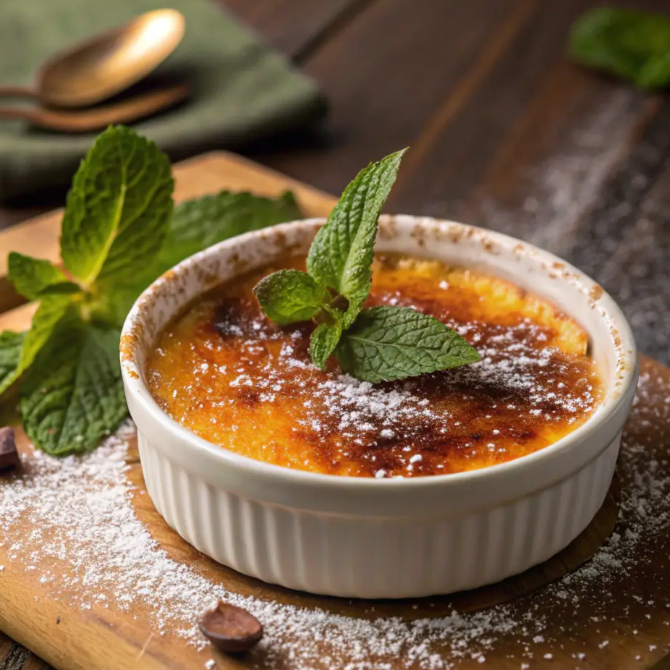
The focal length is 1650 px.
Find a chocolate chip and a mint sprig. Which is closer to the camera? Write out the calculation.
Chocolate chip: at (231, 629), depth ≈ 33.3 cm
Mint sprig: at (349, 291), depth ≈ 37.4 cm
Depths: 33.3 < 37.4
Answer: chocolate chip
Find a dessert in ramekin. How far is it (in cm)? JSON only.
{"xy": [391, 446], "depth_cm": 35.1}
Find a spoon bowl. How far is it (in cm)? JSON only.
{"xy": [109, 60], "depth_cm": 56.3}
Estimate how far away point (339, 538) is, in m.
0.34
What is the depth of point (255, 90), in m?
0.57
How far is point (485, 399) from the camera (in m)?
0.36
